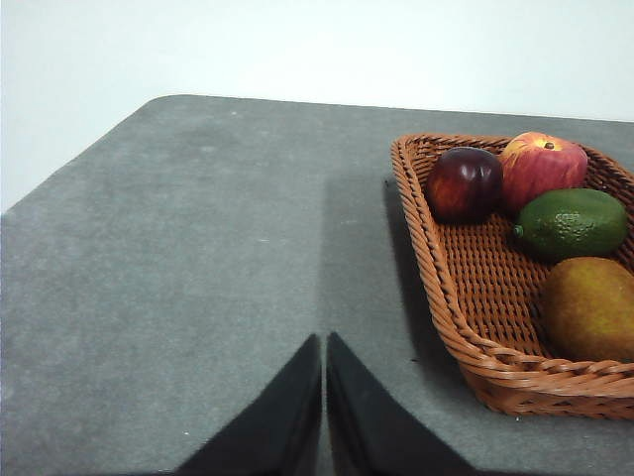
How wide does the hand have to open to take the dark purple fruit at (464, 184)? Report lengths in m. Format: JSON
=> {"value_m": 0.060}
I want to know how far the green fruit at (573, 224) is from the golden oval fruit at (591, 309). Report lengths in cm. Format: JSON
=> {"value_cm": 9.7}
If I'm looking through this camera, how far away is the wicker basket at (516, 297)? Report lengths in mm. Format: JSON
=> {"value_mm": 309}
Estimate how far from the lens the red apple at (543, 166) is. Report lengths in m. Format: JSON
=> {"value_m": 0.357}
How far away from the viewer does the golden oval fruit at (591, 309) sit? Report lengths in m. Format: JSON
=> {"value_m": 0.241}
